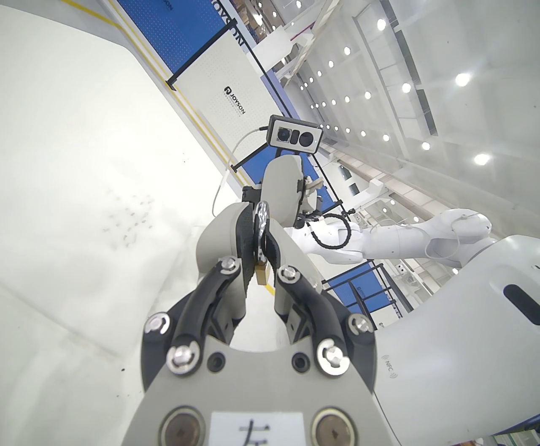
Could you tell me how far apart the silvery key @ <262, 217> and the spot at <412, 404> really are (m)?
Straight-line distance, the silvery key @ <262, 217> to the spot at <412, 404>: 0.407 meters.
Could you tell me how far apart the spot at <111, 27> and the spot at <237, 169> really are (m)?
Straight-line distance, the spot at <111, 27> to the spot at <237, 169>: 2.146 meters.
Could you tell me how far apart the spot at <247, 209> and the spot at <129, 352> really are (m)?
Straight-line distance, the spot at <247, 209> to the spot at <129, 352>: 0.198 meters.
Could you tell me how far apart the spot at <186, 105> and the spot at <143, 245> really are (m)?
Straight-line distance, the spot at <186, 105> to the spot at <143, 245>: 3.108 meters.
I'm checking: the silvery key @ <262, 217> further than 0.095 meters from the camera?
yes
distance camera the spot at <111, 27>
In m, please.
The distance from the camera to the spot at <111, 27> is 1.923 meters.
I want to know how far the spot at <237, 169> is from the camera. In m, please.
The camera is separated from the spot at <237, 169> by 3.189 meters.
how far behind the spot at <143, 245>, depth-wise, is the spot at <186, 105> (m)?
The camera's distance to the spot at <186, 105> is greater than its distance to the spot at <143, 245> by 2.475 meters.
